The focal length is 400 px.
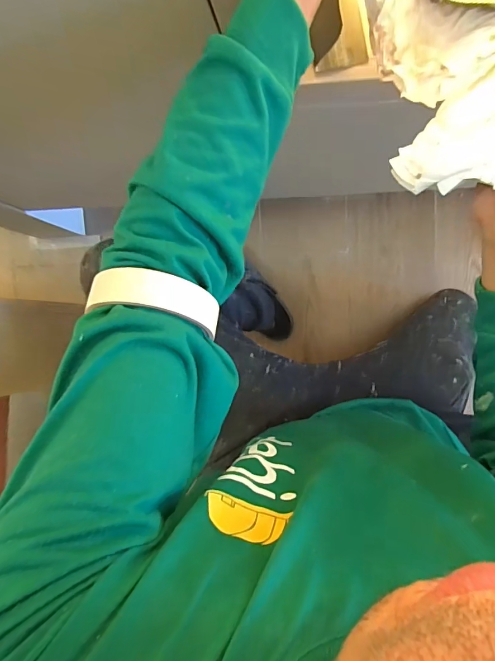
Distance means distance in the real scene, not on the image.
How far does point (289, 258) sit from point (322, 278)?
0.292ft

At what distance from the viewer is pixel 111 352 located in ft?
0.81

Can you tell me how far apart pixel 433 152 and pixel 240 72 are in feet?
0.50

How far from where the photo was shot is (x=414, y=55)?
31.3 cm

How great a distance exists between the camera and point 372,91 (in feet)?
1.43

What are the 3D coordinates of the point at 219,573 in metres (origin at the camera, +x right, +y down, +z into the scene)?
(-0.014, 0.126, 0.205)

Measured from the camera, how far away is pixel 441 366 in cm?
62.6

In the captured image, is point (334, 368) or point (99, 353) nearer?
point (99, 353)

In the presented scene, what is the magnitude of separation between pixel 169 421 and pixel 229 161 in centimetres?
17.5

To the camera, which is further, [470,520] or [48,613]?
[470,520]

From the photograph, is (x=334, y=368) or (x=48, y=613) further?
(x=334, y=368)

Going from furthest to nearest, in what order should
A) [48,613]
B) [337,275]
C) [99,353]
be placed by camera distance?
[337,275]
[99,353]
[48,613]

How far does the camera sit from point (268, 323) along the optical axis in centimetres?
80.6

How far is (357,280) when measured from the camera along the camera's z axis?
90.7cm

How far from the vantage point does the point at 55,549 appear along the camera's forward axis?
0.19 metres

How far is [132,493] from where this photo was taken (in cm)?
21.3

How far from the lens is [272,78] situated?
0.27 meters

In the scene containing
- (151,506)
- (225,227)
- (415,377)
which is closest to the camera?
(151,506)

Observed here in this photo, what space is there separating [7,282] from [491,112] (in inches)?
42.88

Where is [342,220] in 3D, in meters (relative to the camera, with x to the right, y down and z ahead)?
(0.221, -0.250, 0.900)

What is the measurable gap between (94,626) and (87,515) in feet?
0.15

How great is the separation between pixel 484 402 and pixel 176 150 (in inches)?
13.66

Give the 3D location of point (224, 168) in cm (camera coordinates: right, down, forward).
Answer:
(-1.3, -10.8, 27.8)
